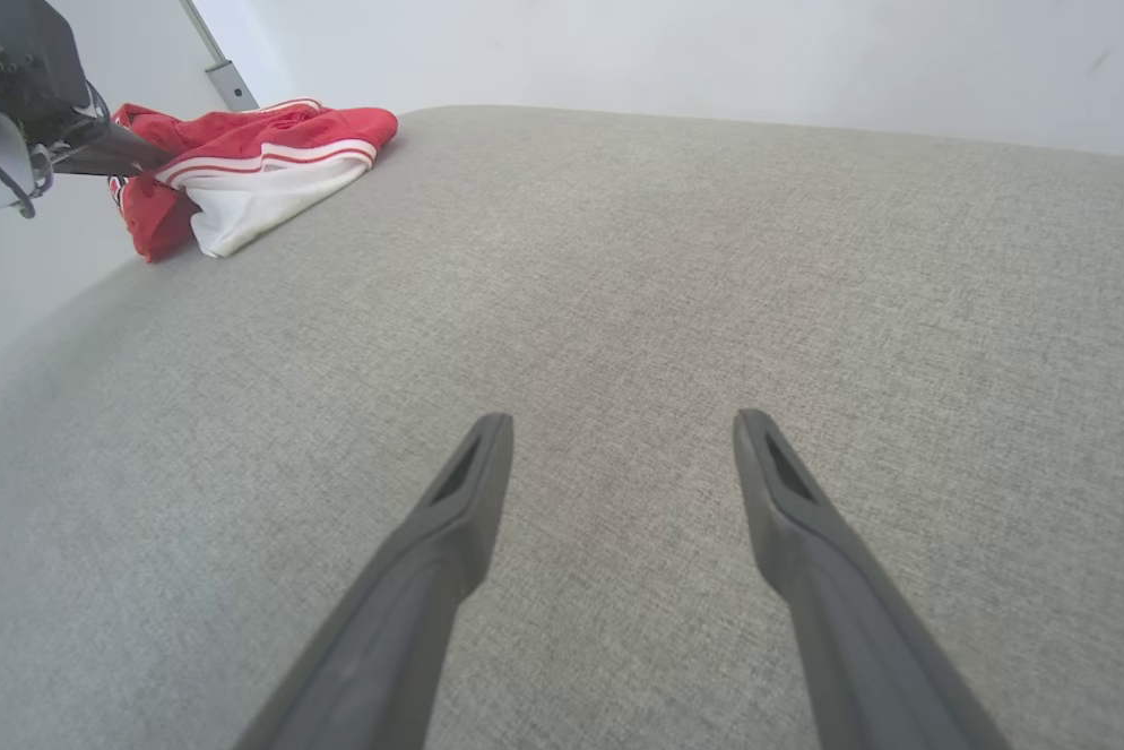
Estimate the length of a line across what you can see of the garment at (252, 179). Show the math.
Actual span ≈ 16.6 cm
Opposite edges: (111, 183), (357, 177)
Apparent span = √((357 - 111)² + (183 - 177)²) = 246 px
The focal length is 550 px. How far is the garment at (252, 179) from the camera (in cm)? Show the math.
Depth = focal length × actual span / apparent span = 550 × 16.6 / 246 = 37.1 cm
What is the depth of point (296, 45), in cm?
82.7
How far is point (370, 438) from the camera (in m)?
0.20
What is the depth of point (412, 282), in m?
0.26
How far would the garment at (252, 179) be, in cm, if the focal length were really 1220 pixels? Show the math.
Depth = focal length × actual span / apparent span = 1220 × 16.6 / 246 = 82.3 cm
